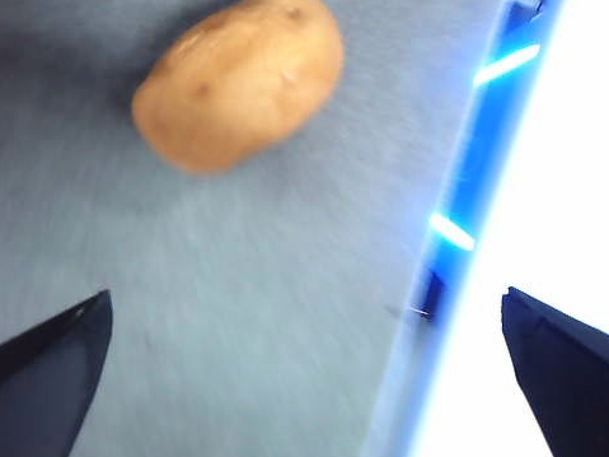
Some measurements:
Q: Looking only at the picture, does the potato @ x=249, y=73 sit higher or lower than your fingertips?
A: The potato @ x=249, y=73 is higher in the picture.
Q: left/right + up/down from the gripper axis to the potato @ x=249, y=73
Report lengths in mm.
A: It's 23 mm left and 36 mm up in the gripper's frame.
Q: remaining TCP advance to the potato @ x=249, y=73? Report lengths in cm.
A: 11.4 cm forward.
